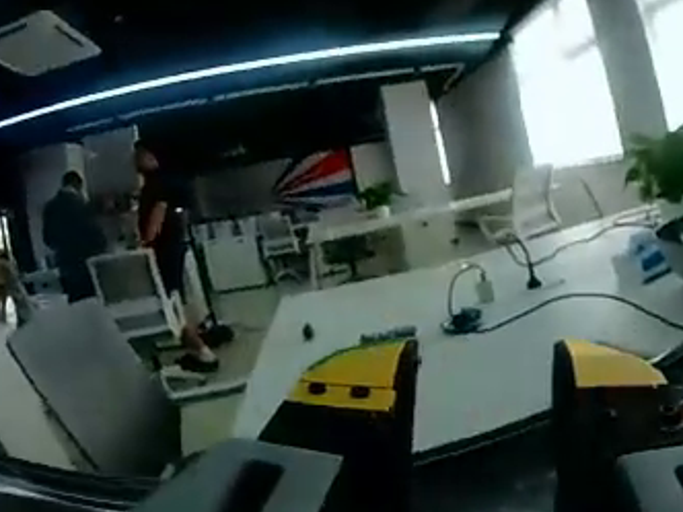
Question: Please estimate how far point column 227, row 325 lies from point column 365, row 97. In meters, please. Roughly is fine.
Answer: roughly 3.6 m

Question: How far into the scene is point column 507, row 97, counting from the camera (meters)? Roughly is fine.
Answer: roughly 5.1 m

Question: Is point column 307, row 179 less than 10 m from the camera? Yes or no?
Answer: yes

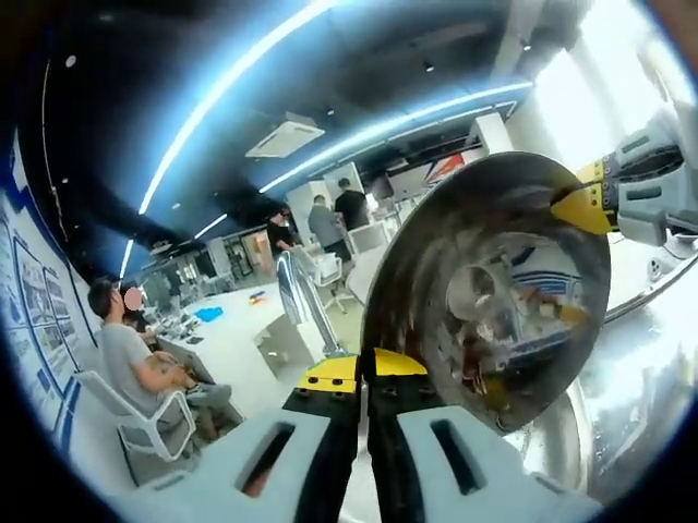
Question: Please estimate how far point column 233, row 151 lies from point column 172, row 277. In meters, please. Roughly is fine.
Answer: roughly 3.8 m

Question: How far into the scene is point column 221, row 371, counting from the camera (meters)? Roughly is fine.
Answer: roughly 1.0 m

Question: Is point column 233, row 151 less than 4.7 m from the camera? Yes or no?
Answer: yes

